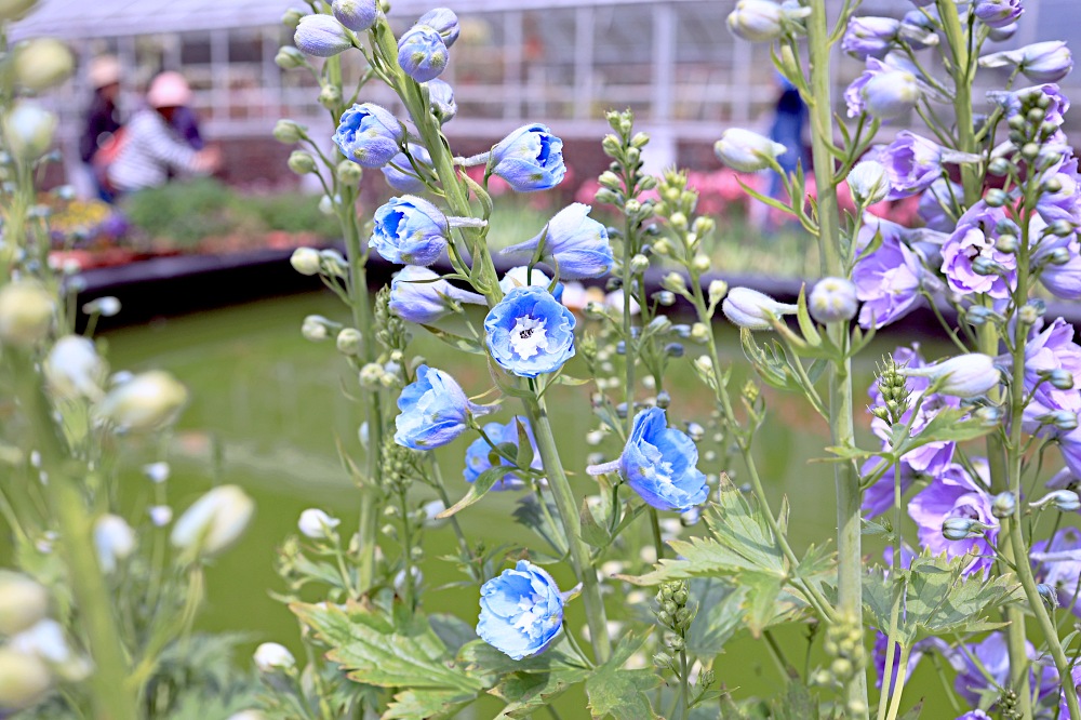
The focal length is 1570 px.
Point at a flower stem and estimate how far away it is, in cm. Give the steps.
Location: (372, 398)
Endpoints: (352, 190), (372, 583)
Apparent size = √((372 − 352)² + (583 − 190)²) = 394 px
Real size ≈ 27.5 cm
Depth = focal length × real size / apparent size = 1570 × 27.5 / 394 = 109.6 cm
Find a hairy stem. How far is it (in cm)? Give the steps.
Location: (571, 529)
Endpoints: (536, 399), (608, 656)
Apparent size = √((608 − 536)² + (656 − 399)²) = 267 px
Real size ≈ 16.3 cm
Depth = focal length × real size / apparent size = 1570 × 16.3 / 267 = 95.8 cm
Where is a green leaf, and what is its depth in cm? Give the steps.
Location: (387, 648)
Endpoints: (290, 607), (484, 687)
Apparent size = √((484 − 290)² + (687 − 607)²) = 210 px
Real size ≈ 13.5 cm
Depth = focal length × real size / apparent size = 1570 × 13.5 / 210 = 100.9 cm
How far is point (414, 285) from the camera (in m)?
0.952
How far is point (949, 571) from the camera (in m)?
0.938
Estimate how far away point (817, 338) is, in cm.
88.2
